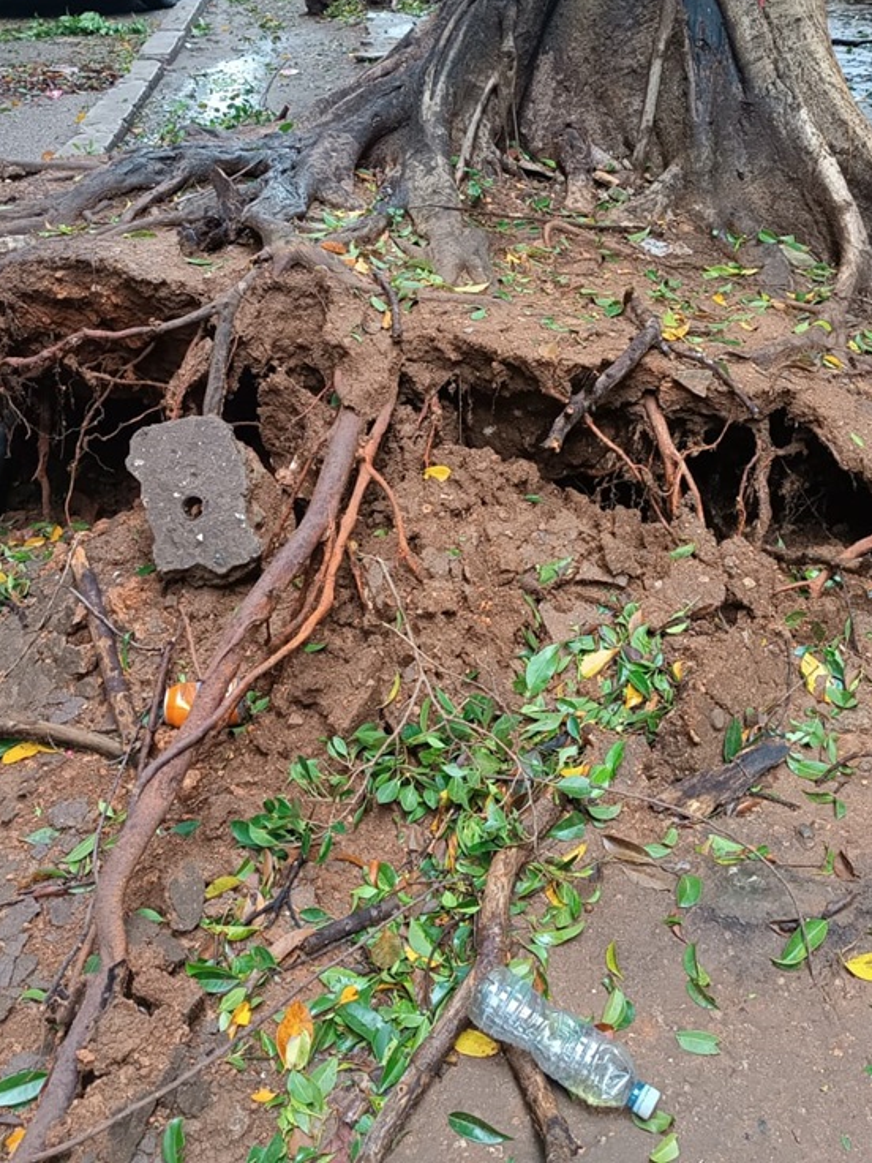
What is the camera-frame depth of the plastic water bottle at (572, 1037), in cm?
209.0
